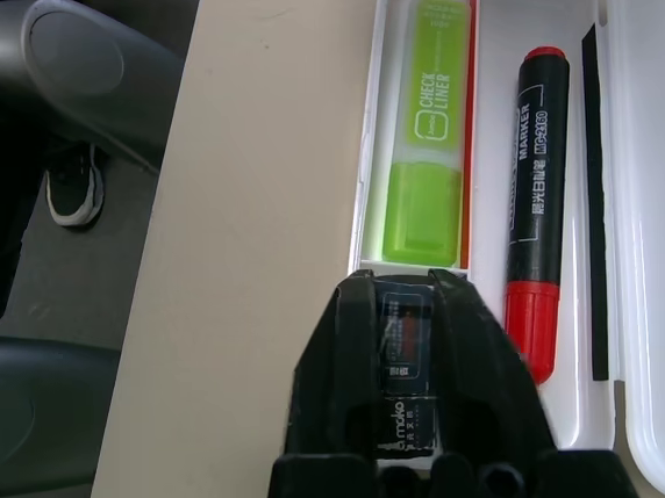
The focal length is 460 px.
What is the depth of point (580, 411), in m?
0.151
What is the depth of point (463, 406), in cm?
8.0
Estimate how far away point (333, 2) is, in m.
0.189
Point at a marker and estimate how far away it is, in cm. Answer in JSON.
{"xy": [538, 164], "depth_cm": 16.1}
